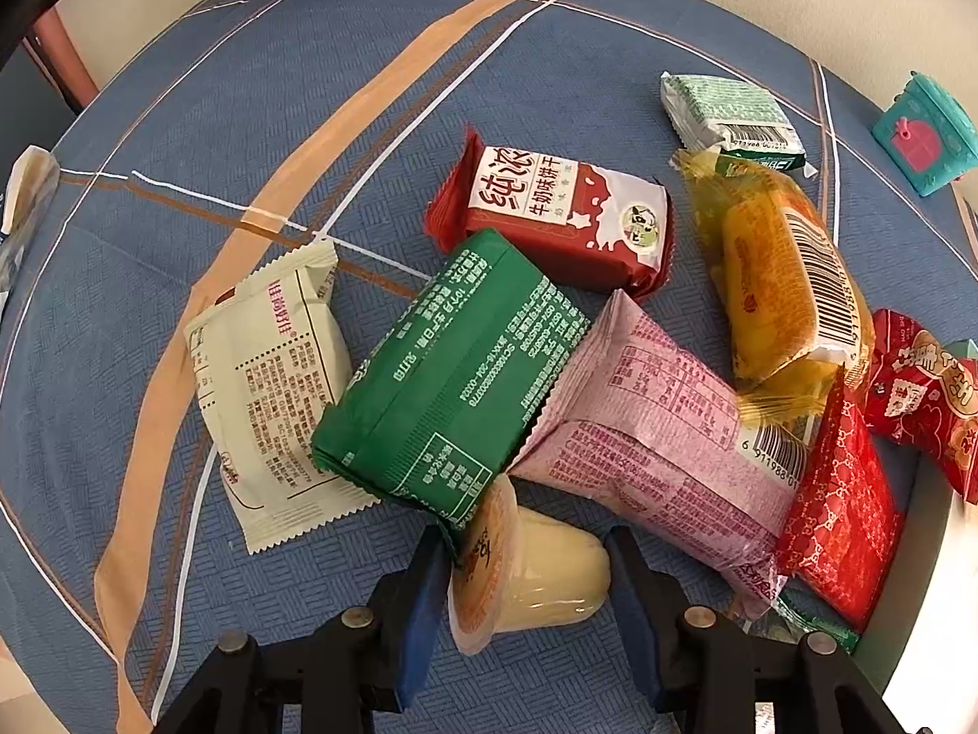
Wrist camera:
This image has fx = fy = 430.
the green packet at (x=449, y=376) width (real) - 1.7 inches
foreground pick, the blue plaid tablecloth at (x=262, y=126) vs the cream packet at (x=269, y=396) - the cream packet
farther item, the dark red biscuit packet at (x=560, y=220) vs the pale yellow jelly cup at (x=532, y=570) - the dark red biscuit packet
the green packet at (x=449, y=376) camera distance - 3.9 inches
